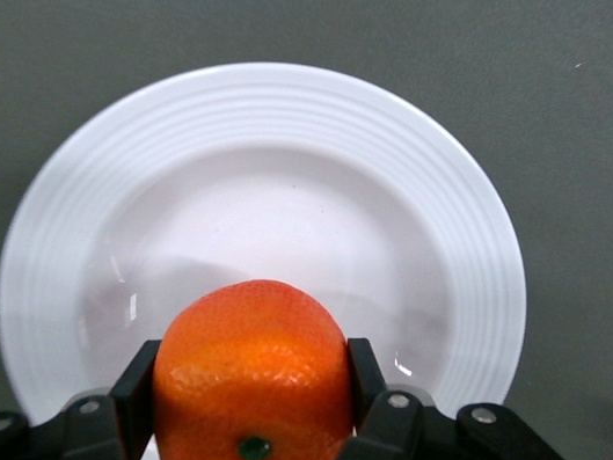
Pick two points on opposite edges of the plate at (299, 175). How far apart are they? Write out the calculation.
Actual size ≈ 20.9 cm
Opposite edges: (5, 245), (514, 236)
Size in pixels = √((514 - 5)² + (245 - 236)²) = 509 px
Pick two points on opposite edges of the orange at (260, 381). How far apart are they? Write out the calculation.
Actual size ≈ 5.7 cm
Opposite edges: (153, 381), (349, 381)
Size in pixels = 349 - 153 = 196 px
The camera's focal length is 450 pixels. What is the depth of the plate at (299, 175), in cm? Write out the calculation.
Depth = focal length · actual size / size in pixels = 450 · 20.9 / 509 = 18.5 cm
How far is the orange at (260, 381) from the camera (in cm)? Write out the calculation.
Depth = focal length · actual size / size in pixels = 450 · 5.7 / 196 = 13.1 cm
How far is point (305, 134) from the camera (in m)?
0.180
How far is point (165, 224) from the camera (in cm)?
19.8
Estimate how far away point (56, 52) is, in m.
0.195
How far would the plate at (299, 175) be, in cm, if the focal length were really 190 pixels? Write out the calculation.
Depth = focal length · actual size / size in pixels = 190 · 20.9 / 509 = 7.8 cm
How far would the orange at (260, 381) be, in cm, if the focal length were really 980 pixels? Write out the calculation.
Depth = focal length · actual size / size in pixels = 980 · 5.7 / 196 = 28.5 cm
